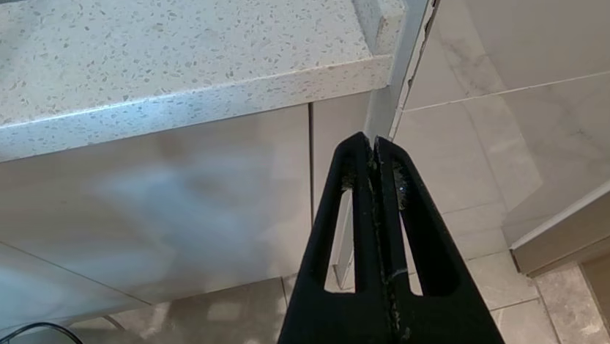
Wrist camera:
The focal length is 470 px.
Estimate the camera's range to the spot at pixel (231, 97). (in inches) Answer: It's 11.8in away.
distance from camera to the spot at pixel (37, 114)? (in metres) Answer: Maybe 0.286m.
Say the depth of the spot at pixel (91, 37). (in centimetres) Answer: Looks like 30.7cm.
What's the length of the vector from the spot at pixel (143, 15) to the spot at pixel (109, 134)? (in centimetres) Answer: Approximately 8.1cm.
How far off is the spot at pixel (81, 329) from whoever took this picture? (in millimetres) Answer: The camera is 954mm from the spot at pixel (81, 329).
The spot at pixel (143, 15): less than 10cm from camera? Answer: no
